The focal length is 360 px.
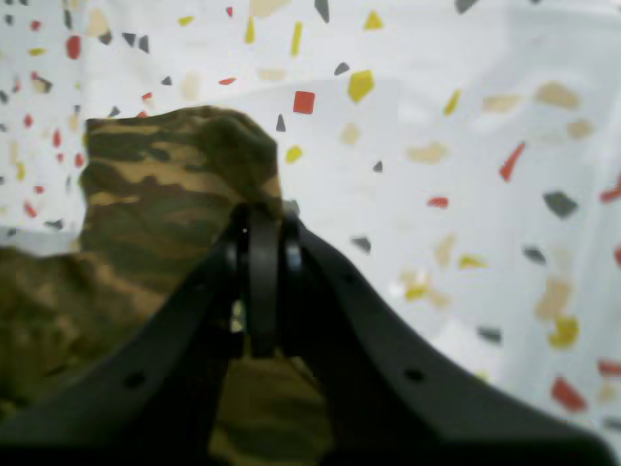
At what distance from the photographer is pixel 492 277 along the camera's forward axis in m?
0.147

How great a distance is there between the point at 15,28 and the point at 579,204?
301mm

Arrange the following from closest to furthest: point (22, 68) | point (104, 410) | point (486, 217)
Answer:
point (104, 410) → point (486, 217) → point (22, 68)

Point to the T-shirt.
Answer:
[164, 181]

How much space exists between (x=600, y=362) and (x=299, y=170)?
13.5 centimetres

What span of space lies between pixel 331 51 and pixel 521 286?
4.61 inches

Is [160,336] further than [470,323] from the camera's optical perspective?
No

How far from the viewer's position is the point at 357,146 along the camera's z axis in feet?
0.496

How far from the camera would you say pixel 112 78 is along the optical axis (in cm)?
18.4

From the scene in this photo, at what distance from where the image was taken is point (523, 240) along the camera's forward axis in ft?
0.468

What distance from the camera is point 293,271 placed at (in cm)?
9.0

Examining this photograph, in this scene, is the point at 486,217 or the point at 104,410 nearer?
the point at 104,410

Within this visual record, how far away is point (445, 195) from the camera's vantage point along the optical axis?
14.6 centimetres

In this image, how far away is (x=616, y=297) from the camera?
0.139m

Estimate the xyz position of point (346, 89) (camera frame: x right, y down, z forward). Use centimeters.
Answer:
(1.4, -5.8, 14.9)

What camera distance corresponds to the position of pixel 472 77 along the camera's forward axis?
0.137 m

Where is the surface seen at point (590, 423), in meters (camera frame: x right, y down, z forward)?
(0.106, 0.072, 0.148)

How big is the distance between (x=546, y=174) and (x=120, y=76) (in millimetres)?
198
